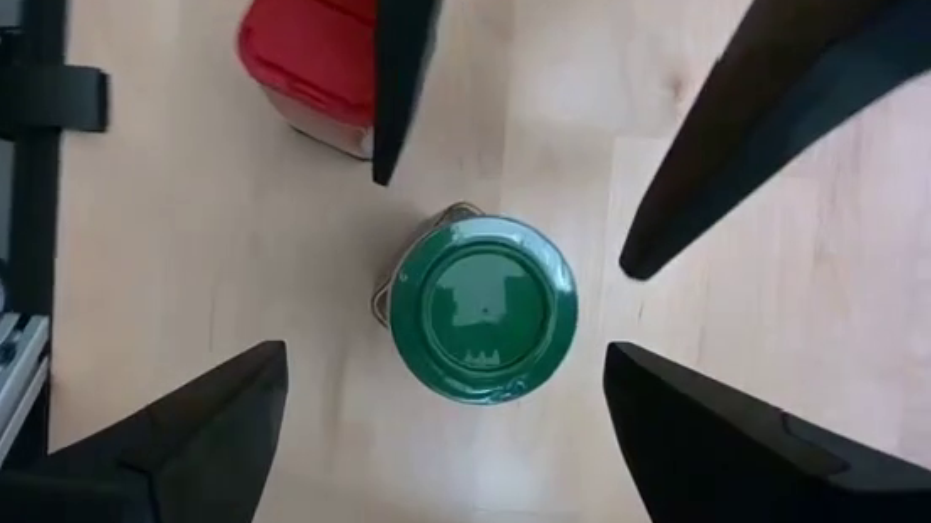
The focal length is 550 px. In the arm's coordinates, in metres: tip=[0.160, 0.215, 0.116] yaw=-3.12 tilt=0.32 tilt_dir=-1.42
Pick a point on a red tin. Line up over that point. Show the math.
Red tin: at (316, 44)
Going straight down, the gripper lands at: (443, 344)
Error right in the picture ≈ -0.033 m
Error up in the picture ≈ 0.077 m
Picture right, in the arm's axes = (cos(yaw), sin(yaw)) = (cos(-3.12), sin(-3.12)) = (-1.000, -0.022)
Picture up, in the arm's axes = (-sin(yaw), cos(yaw)) = (0.022, -1.000)
Move = error right × picture right + error up × picture up = -0.033 × (-1.000, -0.022) + 0.077 × (0.022, -1.000) = (0.035, -0.076) m
New position = tip + move = (0.160, 0.215) + (0.035, -0.076) = (0.195, 0.139) m
Length of the move = √(0.035² + (-0.076)²) = 0.084 m
Lined up before the move (within 0.02 m)? 0.084 ≥ 0.02, so no
